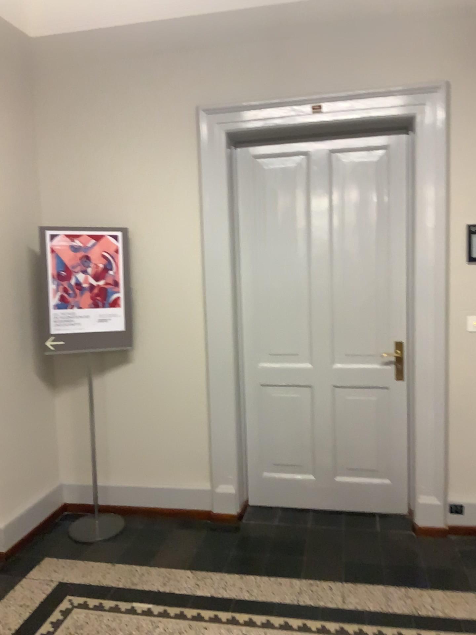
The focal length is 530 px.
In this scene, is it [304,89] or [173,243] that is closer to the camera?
[304,89]

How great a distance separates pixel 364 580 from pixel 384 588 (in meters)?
0.11

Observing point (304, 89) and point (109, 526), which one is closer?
point (304, 89)

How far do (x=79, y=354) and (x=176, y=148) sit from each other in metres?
1.43

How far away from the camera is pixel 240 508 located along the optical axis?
10.9 ft

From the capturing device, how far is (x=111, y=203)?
10.8ft

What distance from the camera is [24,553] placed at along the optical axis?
2.90 m

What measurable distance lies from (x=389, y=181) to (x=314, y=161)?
0.45 meters

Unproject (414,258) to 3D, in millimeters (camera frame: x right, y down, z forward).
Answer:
(1024, -304, 3061)

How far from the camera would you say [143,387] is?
3346 millimetres

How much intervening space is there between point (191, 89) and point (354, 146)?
1.02m

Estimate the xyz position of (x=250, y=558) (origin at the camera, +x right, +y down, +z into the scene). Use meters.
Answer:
(0.07, 1.31, 2.81)

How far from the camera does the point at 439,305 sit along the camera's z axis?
289 cm

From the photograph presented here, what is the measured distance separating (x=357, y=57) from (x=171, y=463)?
8.64 feet

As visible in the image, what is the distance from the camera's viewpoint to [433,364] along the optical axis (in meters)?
2.95

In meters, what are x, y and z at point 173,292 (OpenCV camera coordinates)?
(-0.39, -0.11, 3.25)

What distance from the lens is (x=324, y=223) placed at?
126 inches

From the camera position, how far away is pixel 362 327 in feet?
10.5

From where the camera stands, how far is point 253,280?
3.32 metres

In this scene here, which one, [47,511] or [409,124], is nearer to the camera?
[409,124]

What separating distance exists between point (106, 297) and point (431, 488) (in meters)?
2.20
